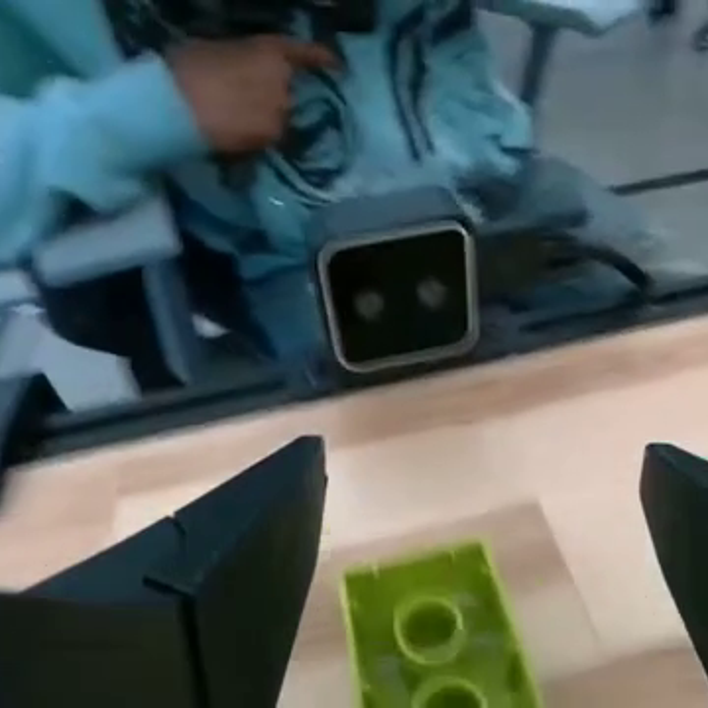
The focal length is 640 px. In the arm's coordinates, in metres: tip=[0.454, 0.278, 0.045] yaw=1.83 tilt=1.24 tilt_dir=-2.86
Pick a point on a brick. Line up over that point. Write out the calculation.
Brick: at (429, 634)
Going straight down, the gripper lands at: (484, 571)
Gap right in the picture ≈ -0.011 m
Gap up in the picture ≈ -0.011 m
Picture right, in the arm's axes = (cos(yaw), sin(yaw)) = (cos(1.83), sin(1.83)) = (-0.256, 0.967)
Picture up, in the arm's axes = (-sin(yaw), cos(yaw)) = (-0.967, -0.256)
Move = gap right × picture right + gap up × picture up = -0.011 × (-0.256, 0.967) + (-0.011) × (-0.967, -0.256) = (0.013, -0.008) m
Target = tip + move = (0.454, 0.278) + (0.013, -0.008) = (0.467, 0.270) m
Distance to move = √(0.013² + (-0.008)²) = 0.015 m
Lined up already (within 0.02 m)? 0.015 < 0.02, so yes
